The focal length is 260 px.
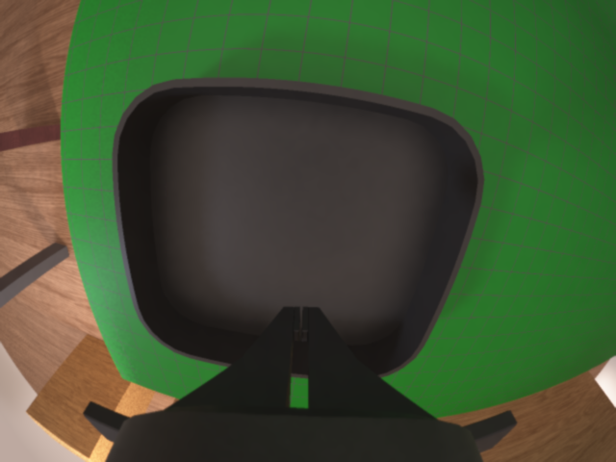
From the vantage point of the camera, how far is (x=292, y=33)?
13.4 centimetres

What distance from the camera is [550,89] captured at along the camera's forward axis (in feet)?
0.429

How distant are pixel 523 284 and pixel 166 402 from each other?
6.773 feet

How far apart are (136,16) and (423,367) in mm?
425

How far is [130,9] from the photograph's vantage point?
118mm

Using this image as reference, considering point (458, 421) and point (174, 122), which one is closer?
point (174, 122)

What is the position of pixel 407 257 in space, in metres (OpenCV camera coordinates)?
(0.075, 0.020, 0.186)

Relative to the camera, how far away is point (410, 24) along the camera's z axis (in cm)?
12.8

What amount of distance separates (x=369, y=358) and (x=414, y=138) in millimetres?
179

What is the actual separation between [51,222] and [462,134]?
1.638 m

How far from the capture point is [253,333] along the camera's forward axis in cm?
21.7

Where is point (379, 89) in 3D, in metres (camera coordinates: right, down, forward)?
(0.046, -0.091, 0.147)

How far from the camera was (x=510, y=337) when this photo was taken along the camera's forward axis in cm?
22.7

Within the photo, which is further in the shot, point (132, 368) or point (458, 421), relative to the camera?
point (458, 421)

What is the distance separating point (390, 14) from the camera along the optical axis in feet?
0.413

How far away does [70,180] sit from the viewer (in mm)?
170

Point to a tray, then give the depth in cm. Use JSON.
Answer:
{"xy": [291, 215], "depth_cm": 17.6}

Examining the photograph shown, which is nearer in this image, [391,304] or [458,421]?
[391,304]
